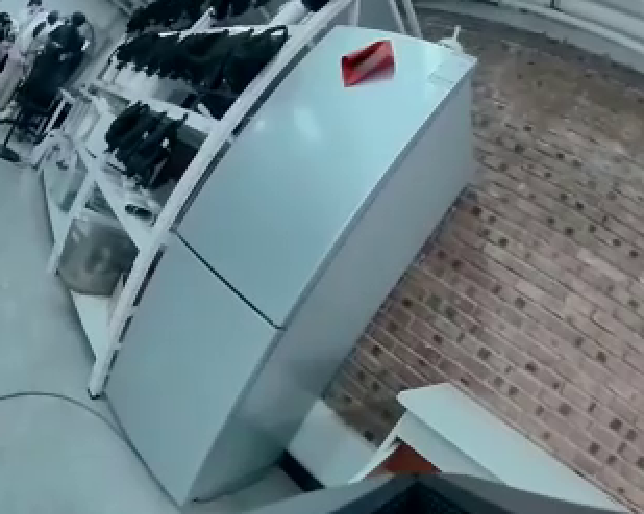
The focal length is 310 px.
As for the spot at [559, 136] and the spot at [155, 313], the farther away is the spot at [559, 136].
From the viewpoint of this photo, the spot at [488, 410] is 36 inches away.
Along the camera's viewing axis, the spot at [592, 381] is 30 inches out.
The segment joining the spot at [559, 136] and the spot at [155, 313] has a length of 66 inches.
The estimated distance from the spot at [515, 302] to the spot at [138, 306] is 51 inches.
